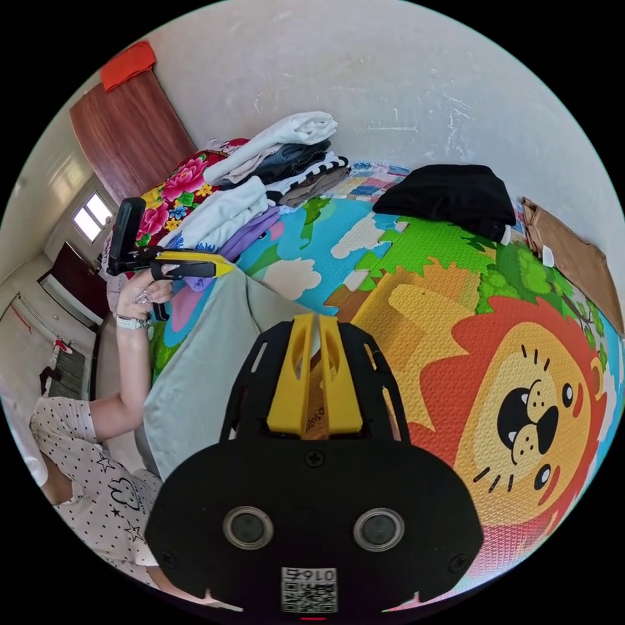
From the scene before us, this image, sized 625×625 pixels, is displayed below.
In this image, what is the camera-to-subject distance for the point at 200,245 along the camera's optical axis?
405mm

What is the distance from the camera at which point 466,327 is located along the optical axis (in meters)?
0.21

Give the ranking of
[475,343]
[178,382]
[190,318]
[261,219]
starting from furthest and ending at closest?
1. [261,219]
2. [190,318]
3. [178,382]
4. [475,343]

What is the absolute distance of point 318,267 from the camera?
375 millimetres

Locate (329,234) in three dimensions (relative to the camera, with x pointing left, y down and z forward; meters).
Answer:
(-0.042, -0.211, 0.434)

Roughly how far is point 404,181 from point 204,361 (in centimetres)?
73.7

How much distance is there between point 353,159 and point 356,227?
58.9cm

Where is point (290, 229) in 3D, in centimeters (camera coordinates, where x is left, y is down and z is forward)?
(6.6, -26.3, 50.9)

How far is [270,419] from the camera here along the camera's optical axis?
61 mm

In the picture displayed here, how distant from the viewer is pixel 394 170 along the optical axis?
23.17 inches

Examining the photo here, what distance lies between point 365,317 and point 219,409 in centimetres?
26.9

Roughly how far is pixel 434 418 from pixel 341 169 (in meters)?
0.88

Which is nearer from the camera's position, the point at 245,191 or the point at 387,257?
the point at 387,257

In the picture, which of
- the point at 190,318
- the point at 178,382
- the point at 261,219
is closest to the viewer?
the point at 178,382

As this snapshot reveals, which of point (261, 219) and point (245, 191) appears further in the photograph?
point (261, 219)

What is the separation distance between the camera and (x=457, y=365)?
0.19 meters

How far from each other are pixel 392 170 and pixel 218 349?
0.90 m

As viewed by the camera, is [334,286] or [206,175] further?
[206,175]

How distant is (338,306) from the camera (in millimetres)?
303

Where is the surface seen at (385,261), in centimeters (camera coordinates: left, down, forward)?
(-14.0, -10.8, 32.5)

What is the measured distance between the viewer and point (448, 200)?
0.879ft

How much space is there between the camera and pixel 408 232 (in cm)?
35.1

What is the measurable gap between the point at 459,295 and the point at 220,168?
35.43 inches
